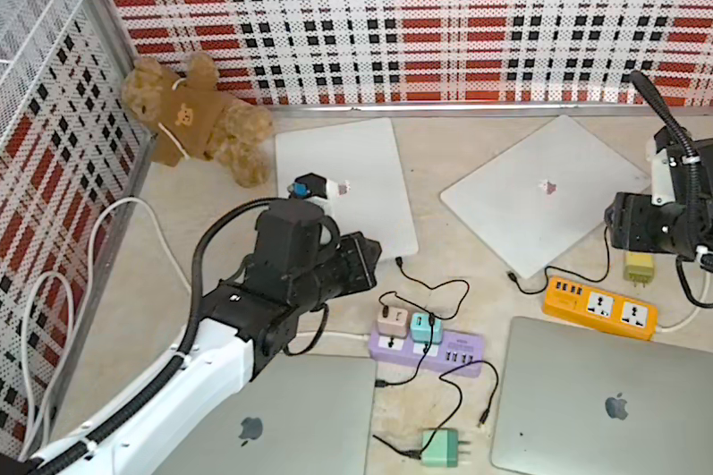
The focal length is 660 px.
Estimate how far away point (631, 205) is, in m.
0.749
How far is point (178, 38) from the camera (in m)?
1.148
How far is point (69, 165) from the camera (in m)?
1.012
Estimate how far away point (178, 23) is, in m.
1.125
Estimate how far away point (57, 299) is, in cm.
98.1
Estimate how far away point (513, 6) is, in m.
1.123
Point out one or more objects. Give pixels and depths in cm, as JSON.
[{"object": "black charger cable", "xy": [450, 373], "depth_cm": 87.9}, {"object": "green charger adapter", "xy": [445, 446], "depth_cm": 82.8}, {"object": "silver apple laptop", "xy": [622, 414], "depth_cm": 86.2}, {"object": "brown teddy bear", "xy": [188, 114], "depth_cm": 111.7}, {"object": "purple power strip", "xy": [454, 352], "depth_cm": 90.2}]
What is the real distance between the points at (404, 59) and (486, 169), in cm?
26.5
